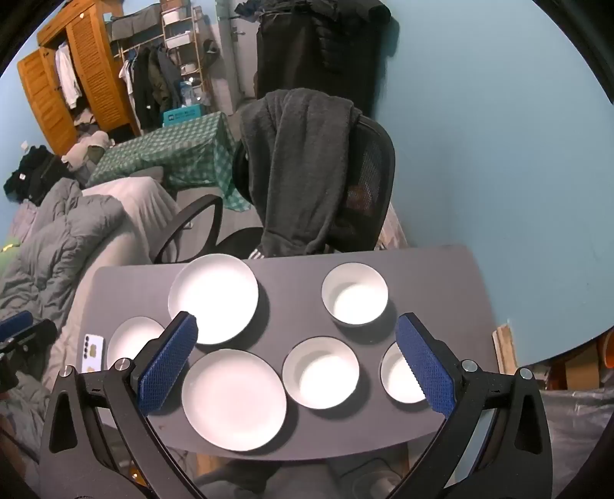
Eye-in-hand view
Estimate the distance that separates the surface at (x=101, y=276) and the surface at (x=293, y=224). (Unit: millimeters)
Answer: 542 mm
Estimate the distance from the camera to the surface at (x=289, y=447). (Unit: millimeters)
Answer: 275 mm
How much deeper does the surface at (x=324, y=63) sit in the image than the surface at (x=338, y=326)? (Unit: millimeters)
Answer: 288 mm
